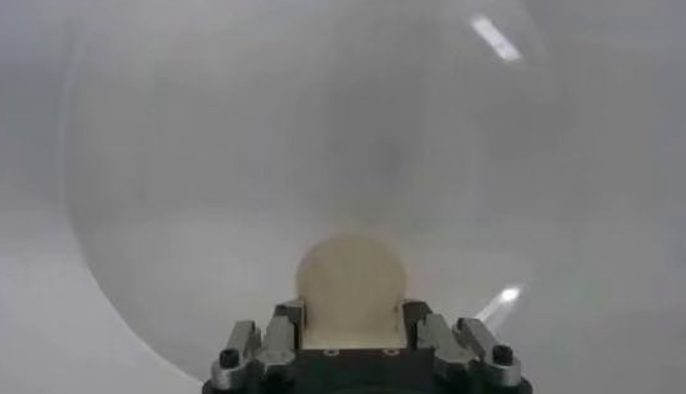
Operator: What's the distance from my viewpoint to the plate at <241, 165>? Measure in centimeters. Digits only.
Robot: 26.9
Operator: So how far away from us is point <568, 368> in this picture? Measure in centimeters. Digits only.
Robot: 32.5
Operator: Estimate the distance from the camera to point <498, 207>. Measure in centimeters. Digits only.
Robot: 30.5
Operator: Which of point <290, 256> and point <680, 286> is the camera farther from?
Robot: point <680, 286>
